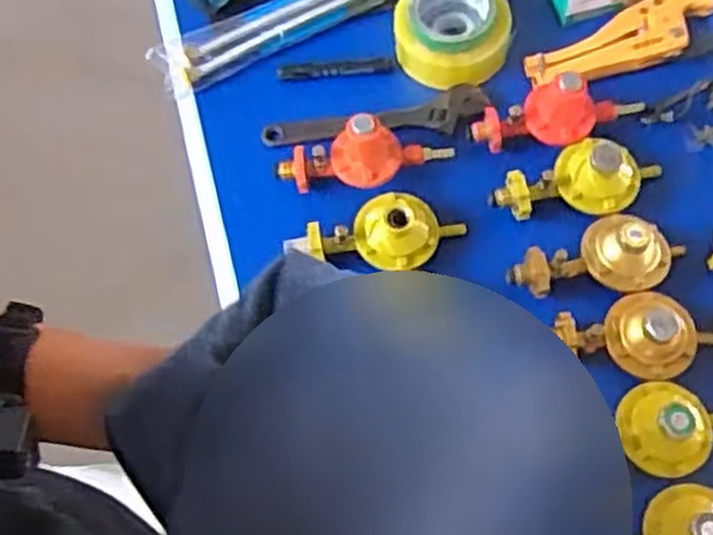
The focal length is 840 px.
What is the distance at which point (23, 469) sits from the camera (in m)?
0.412

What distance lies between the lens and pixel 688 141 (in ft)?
2.906

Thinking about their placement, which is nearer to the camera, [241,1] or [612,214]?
[612,214]

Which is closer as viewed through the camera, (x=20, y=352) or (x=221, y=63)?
(x=20, y=352)

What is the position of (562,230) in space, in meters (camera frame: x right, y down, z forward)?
(0.207, -0.037, 0.841)

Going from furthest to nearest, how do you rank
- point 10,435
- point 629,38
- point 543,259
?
point 629,38 → point 543,259 → point 10,435

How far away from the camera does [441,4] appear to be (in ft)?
3.150

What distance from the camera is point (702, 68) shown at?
89.4cm

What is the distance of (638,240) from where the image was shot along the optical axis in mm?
799

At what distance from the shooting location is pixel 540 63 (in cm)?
92.9

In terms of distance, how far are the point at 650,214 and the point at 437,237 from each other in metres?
0.225

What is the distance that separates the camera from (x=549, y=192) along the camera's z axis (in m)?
0.853

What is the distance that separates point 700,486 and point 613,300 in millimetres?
183

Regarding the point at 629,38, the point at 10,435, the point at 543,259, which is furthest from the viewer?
the point at 629,38

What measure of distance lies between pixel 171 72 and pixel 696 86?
0.573m

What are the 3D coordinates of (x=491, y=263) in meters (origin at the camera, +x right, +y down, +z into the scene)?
(0.136, -0.004, 0.842)

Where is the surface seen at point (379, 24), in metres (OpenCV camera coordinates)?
(0.026, -0.284, 0.976)

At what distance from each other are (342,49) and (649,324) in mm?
464

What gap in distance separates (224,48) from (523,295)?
450mm

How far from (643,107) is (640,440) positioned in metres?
0.363

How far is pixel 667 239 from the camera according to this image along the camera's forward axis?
0.846m

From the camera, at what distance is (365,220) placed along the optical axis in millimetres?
838
